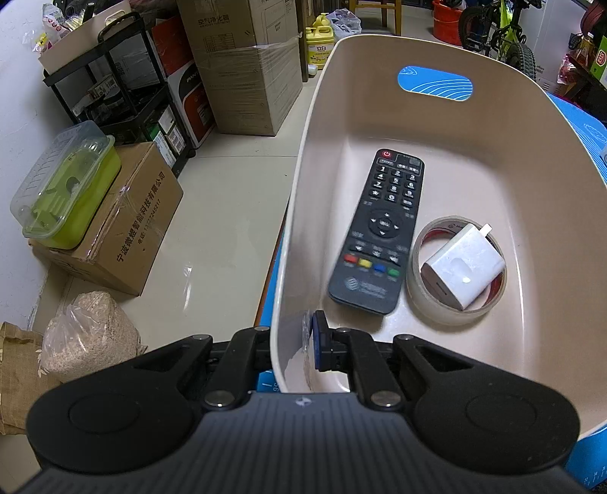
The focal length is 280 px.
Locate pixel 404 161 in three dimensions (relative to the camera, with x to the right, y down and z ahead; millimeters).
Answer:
(95, -84, 250)

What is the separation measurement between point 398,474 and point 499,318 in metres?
0.210

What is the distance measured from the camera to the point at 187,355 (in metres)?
0.073

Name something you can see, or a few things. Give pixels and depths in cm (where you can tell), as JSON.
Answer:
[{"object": "black remote control", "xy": [379, 231], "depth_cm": 20.6}, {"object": "black shelf", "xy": [125, 91], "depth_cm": 61.2}, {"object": "green lidded container", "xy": [64, 186]}, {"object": "white charger plug", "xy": [464, 266], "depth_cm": 18.2}, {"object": "beige plastic bin", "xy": [493, 160], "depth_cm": 25.4}, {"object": "blue table", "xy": [580, 125]}]

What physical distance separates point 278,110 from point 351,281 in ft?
3.067

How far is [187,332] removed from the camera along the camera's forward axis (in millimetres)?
658

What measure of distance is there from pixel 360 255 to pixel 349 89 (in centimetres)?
16.3

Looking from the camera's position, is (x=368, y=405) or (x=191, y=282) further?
(x=191, y=282)

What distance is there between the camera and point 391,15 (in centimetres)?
162.7

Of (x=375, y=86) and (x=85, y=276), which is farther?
(x=85, y=276)

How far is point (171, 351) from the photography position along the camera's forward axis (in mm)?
74

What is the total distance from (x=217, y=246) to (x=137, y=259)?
0.235m

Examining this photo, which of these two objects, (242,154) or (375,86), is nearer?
(375,86)

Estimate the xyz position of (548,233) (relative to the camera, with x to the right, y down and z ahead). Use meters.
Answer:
(0.204, -0.013, 0.172)

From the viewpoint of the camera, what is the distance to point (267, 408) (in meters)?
0.053

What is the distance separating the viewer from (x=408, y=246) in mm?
199

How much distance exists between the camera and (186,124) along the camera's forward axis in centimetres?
88.7

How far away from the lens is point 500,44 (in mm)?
602
